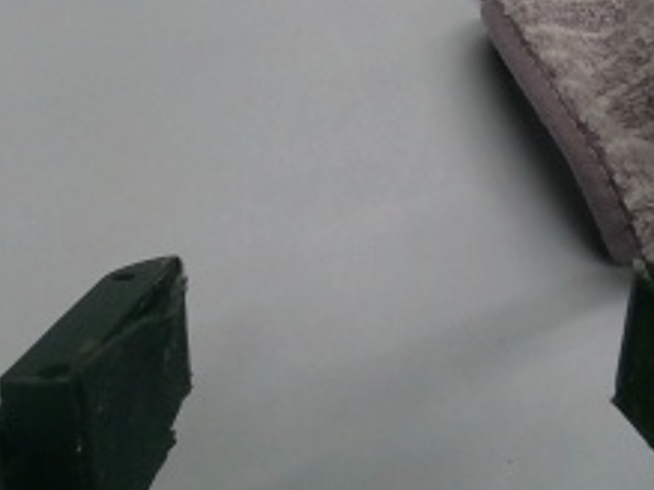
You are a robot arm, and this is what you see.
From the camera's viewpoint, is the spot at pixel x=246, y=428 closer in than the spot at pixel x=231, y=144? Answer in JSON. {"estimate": true}
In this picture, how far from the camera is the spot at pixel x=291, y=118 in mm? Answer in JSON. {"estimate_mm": 197}
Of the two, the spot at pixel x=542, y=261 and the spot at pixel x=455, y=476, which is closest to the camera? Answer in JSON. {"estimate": "spot at pixel x=455, y=476"}
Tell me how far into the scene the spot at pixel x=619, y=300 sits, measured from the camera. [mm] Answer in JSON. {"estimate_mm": 162}
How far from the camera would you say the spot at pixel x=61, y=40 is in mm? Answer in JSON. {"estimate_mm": 212}
